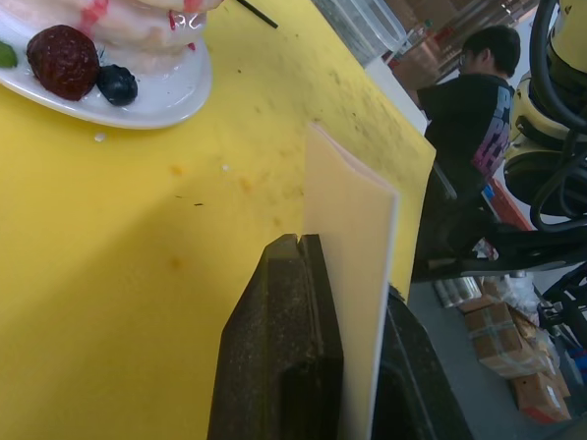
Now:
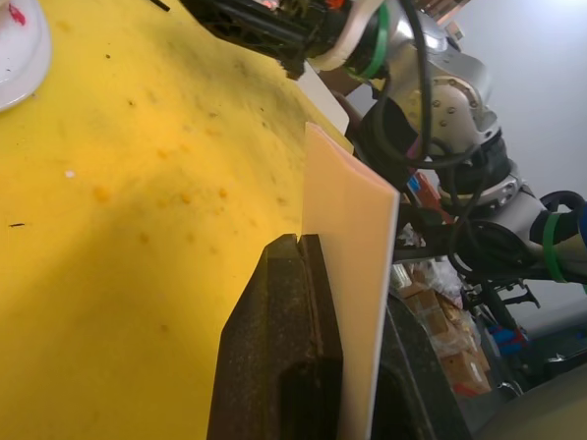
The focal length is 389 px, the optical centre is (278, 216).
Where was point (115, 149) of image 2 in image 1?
[251, 149]
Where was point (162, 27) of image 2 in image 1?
[274, 43]
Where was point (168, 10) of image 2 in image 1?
[276, 27]
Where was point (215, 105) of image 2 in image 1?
[318, 111]
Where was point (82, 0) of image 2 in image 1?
[218, 25]
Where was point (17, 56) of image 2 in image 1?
[192, 76]
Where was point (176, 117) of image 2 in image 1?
[290, 122]
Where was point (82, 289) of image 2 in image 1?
[242, 256]
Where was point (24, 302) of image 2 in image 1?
[209, 260]
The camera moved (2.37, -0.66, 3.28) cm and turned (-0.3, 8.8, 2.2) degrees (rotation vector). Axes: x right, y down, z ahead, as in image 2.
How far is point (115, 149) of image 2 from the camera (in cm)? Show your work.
Same point in image 1: (251, 149)
Lens distortion: small
With the camera's turn undone = (251, 149) rotated by (0.3, -8.8, -2.2) degrees = (187, 148)
Disparity in x = 187 − 115 = 72 px
Pixels from centre = 187 − 278 = -91 px
Depth = (focal length × move right − pixels from centre × move ahead) ÷ disparity = (389 × 2.37 − (-91) × 3.28) ÷ 72 = (921.93 − (-298.48)) ÷ 72 = 1220.41 ÷ 72 = 17.0 cm
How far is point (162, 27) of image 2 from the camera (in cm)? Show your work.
Same point in image 1: (274, 43)
Lens distortion: small
With the camera's turn undone = (274, 43) rotated by (0.3, -8.8, -2.2) degrees = (207, 39)
Disparity in x = 207 − 162 = 45 px
Pixels from centre = 207 − 278 = -71 px
Depth = (focal length × move right − pixels from centre × move ahead) ÷ disparity = (389 × 2.37 − (-71) × 3.28) ÷ 45 = (921.93 − (-232.88)) ÷ 45 = 1154.81 ÷ 45 = 25.7 cm
